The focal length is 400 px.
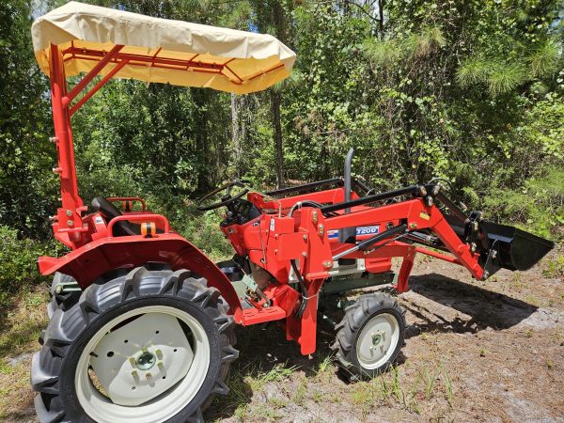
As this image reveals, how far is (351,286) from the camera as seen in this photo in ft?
11.4

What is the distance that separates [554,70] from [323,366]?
6.42 meters

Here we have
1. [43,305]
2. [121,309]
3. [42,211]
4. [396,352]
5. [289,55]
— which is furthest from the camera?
[42,211]

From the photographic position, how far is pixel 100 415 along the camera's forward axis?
7.05 ft

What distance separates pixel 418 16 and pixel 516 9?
2.16 meters

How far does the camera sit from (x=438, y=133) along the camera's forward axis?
262 inches

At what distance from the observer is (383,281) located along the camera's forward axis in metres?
3.68

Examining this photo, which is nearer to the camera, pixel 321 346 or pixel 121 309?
pixel 121 309

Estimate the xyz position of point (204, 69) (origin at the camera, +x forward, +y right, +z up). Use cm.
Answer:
(342, -67, 123)

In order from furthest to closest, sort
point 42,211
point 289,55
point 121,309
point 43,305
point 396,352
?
point 42,211 → point 43,305 → point 396,352 → point 289,55 → point 121,309

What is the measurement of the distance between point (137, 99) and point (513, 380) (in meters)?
7.70

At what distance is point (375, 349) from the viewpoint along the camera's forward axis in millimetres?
3023

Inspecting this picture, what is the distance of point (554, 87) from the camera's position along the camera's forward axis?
7895mm

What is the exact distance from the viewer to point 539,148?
22.1 ft

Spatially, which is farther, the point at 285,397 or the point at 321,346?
the point at 321,346

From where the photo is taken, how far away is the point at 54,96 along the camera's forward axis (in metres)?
2.23

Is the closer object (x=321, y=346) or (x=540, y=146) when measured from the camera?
(x=321, y=346)

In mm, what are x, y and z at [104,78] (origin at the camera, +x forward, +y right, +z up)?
(2715, -1215, 912)

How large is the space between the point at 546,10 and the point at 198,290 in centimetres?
907

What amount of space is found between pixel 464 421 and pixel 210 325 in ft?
5.74

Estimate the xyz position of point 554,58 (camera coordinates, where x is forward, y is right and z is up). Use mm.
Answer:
(6371, 4378, 2457)

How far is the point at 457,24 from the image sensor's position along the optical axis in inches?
250

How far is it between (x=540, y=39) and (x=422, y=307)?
5.77 m
